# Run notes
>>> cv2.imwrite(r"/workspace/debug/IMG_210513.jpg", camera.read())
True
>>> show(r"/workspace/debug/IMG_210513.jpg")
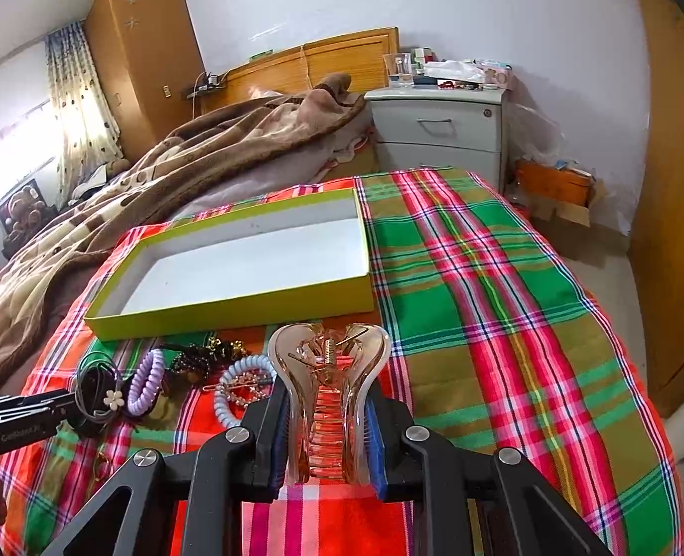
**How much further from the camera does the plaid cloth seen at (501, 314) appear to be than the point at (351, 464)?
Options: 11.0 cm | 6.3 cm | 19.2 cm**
11.0 cm

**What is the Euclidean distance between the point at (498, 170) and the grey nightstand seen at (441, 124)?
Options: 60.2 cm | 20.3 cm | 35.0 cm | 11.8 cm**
20.3 cm

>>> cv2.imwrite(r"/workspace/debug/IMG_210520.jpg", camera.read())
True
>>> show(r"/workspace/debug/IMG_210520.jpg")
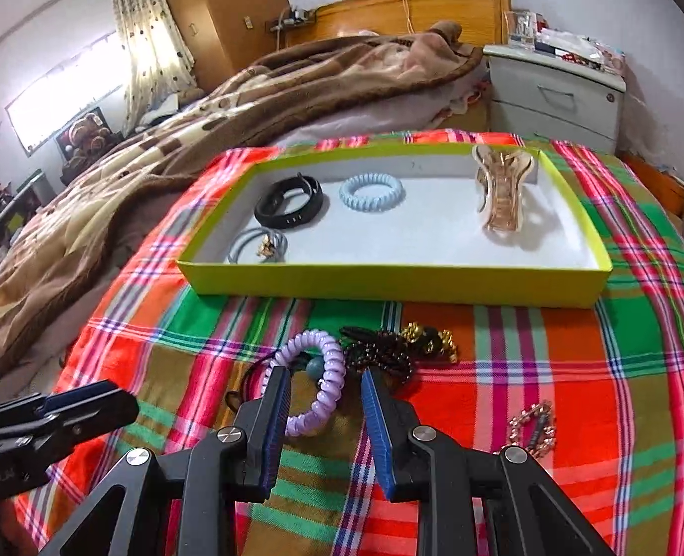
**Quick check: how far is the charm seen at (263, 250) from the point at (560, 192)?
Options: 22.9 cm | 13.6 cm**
22.9 cm

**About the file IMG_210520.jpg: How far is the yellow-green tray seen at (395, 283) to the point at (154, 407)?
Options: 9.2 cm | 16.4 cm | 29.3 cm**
16.4 cm

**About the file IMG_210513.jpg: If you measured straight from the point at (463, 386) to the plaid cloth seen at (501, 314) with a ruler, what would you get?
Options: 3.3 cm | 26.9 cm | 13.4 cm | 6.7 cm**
6.7 cm

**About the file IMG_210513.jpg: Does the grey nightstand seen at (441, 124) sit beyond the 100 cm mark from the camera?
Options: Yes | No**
No

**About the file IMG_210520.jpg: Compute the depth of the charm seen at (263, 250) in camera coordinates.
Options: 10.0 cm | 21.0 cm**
21.0 cm

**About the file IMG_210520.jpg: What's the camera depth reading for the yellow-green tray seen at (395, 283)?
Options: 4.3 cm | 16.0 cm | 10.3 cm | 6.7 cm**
16.0 cm

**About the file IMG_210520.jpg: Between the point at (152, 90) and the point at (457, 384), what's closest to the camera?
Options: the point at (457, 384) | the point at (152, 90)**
the point at (457, 384)

